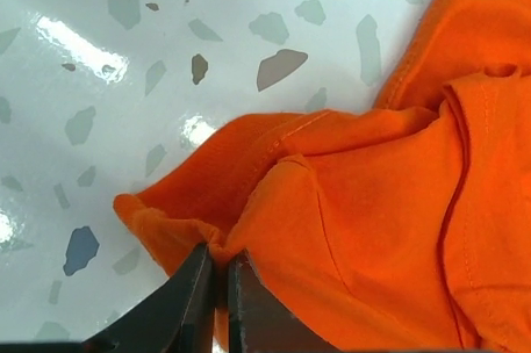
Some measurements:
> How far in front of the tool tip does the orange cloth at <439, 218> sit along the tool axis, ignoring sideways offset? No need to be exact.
Estimated 4 cm.
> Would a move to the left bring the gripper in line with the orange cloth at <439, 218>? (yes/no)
No.
